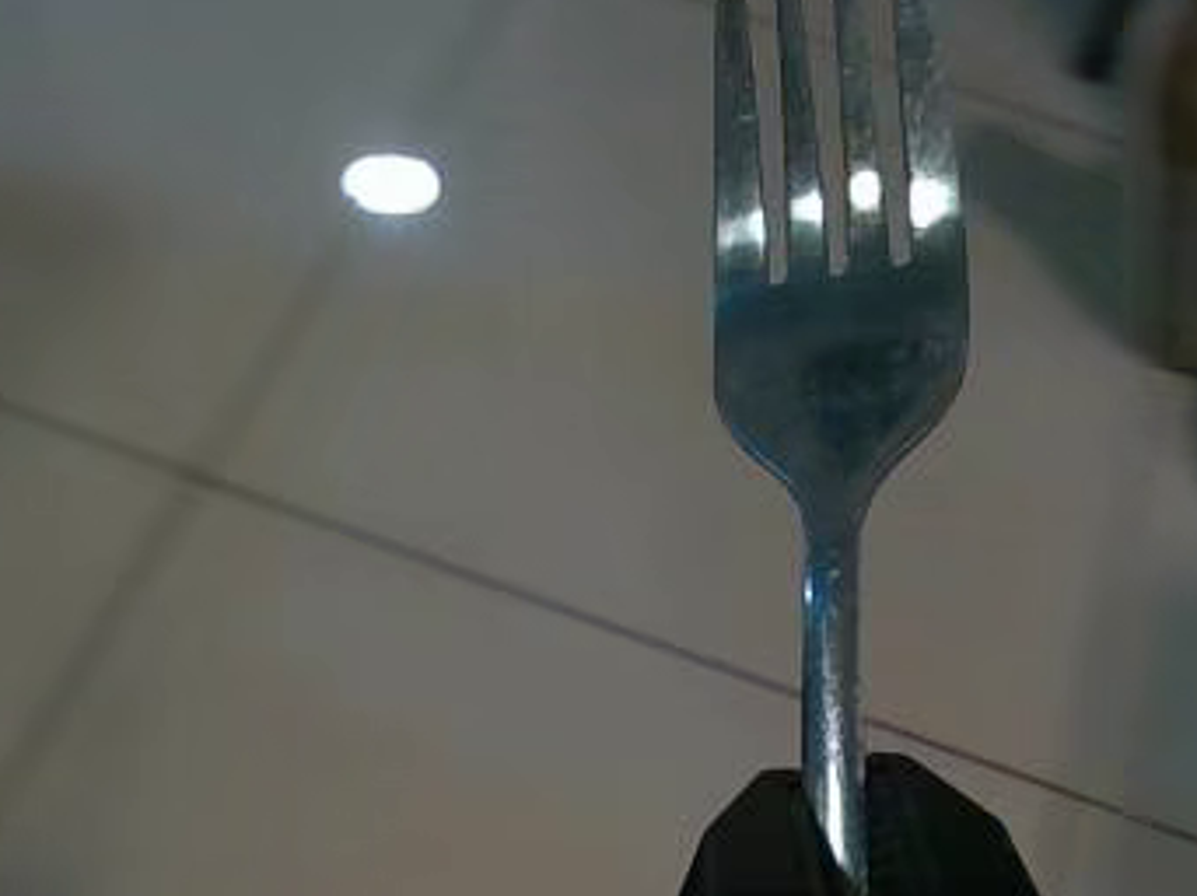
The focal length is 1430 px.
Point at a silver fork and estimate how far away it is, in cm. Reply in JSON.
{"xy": [834, 358], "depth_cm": 12.2}
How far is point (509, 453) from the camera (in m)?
0.918
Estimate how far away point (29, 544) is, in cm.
86.4
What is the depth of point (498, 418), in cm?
92.9
